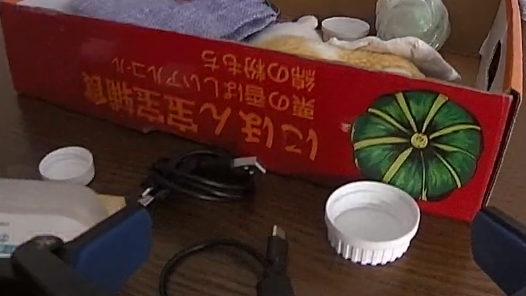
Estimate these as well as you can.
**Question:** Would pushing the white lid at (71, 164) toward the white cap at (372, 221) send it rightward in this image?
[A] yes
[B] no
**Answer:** A

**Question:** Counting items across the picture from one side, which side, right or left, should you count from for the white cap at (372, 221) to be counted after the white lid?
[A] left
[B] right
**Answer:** A

